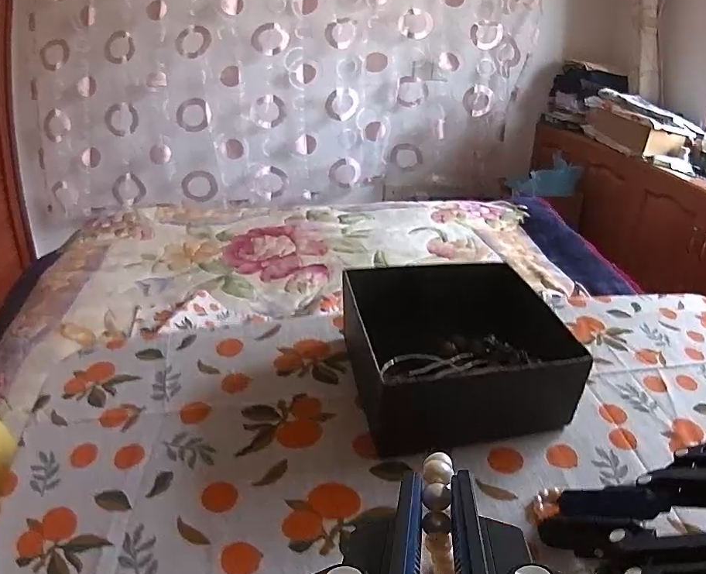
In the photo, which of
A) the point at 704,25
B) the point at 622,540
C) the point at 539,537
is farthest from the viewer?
the point at 704,25

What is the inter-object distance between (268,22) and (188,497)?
78.54 inches

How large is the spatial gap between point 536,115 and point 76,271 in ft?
6.87

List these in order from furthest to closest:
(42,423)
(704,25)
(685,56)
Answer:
(685,56)
(704,25)
(42,423)

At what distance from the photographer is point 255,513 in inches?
8.80

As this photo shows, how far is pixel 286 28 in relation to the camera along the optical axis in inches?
70.95

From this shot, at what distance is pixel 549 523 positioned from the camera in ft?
0.64

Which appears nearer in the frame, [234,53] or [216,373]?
[216,373]

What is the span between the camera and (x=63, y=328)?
2.492 feet

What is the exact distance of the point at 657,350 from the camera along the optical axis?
0.35 m

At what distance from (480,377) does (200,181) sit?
2.02 meters

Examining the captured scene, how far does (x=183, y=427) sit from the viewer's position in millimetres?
279

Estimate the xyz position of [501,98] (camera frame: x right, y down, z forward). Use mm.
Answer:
(662, -922, 2080)

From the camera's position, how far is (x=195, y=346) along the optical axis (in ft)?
1.17

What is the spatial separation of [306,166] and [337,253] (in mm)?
1075

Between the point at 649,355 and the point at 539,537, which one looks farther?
the point at 649,355

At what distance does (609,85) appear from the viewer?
1.87m

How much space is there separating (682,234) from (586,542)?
1.60 meters

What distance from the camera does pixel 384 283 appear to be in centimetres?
34.2

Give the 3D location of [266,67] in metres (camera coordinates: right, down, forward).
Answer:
(-0.395, -0.941, 1.865)

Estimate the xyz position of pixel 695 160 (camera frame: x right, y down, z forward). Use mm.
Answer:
(1342, -584, 1529)

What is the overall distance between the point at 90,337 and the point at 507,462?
0.78m
